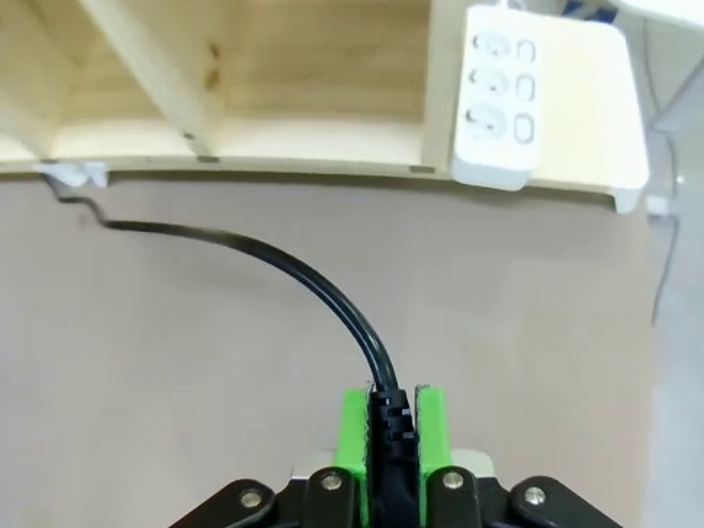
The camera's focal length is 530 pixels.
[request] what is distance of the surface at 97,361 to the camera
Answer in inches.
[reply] 18.9 inches.
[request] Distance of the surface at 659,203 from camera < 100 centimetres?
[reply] No.
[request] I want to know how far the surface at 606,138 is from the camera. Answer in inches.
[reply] 17.4 inches.
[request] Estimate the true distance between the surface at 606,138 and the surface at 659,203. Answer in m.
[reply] 1.129 metres.
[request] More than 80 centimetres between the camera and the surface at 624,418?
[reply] No.
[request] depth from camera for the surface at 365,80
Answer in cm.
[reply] 45.4 centimetres.
